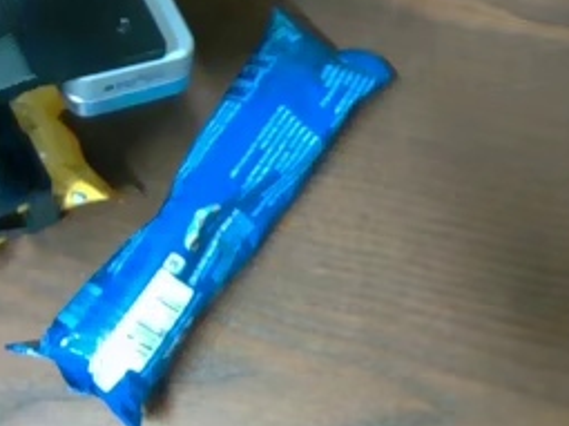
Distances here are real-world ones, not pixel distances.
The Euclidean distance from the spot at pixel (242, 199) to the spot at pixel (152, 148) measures 6.8 cm.
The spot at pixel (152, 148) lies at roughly 34.6 cm from the camera.
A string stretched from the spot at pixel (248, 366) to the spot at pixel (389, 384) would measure 5.9 cm.
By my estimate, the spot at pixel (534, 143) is 32.5 cm from the camera.
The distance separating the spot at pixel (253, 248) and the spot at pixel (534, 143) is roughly 13.7 cm.
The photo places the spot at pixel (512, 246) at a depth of 31.2 cm.
